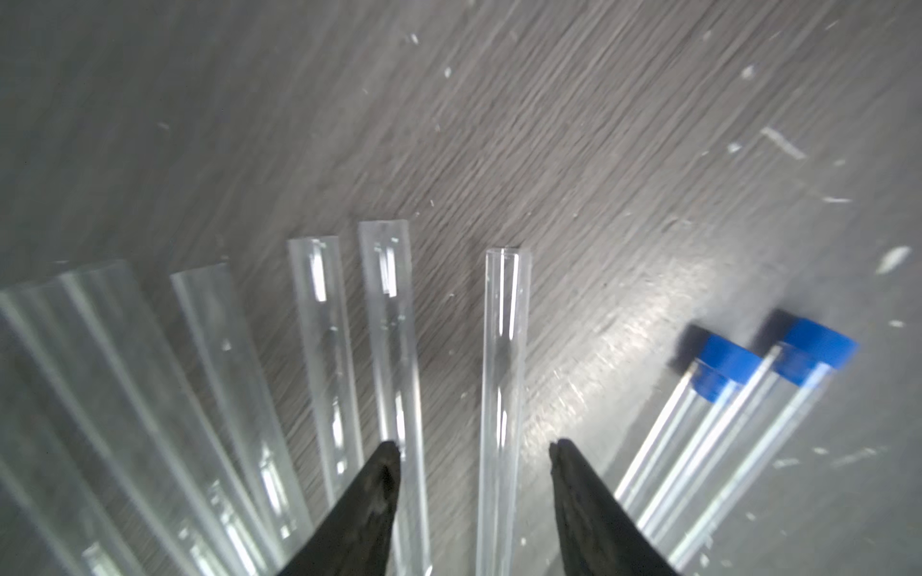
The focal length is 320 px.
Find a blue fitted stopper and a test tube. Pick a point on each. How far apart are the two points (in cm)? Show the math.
Blue fitted stopper: at (728, 363), depth ≈ 10.9 cm
Test tube: at (507, 260), depth ≈ 11.5 cm
Difference in the image plane ≈ 8.1 cm
Depth difference = 11.5 - 10.9 = 0.6 cm
Total distance = sqrt(difference in the image plane^2 + depth difference^2) = sqrt(8.1^2 + 0.6^2) = 8.1 cm
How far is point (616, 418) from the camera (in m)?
0.125
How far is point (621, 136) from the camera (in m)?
0.106
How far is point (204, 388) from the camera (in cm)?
12.9
